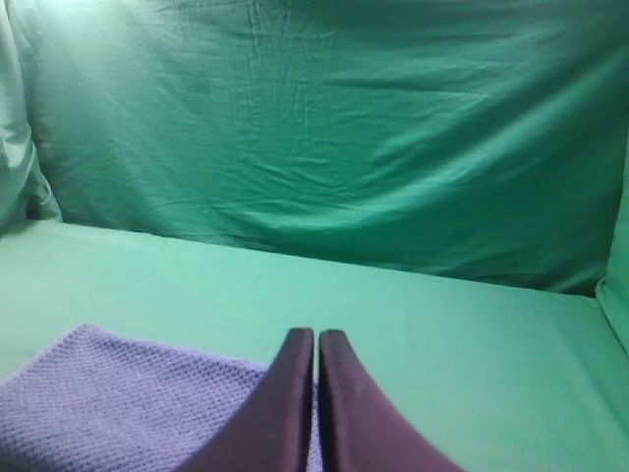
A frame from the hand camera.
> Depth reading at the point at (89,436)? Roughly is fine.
485 millimeters
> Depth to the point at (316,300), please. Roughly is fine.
747 millimeters
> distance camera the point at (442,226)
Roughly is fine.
802 millimeters
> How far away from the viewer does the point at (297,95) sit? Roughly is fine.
806 millimeters
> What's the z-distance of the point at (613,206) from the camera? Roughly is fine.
703 millimeters
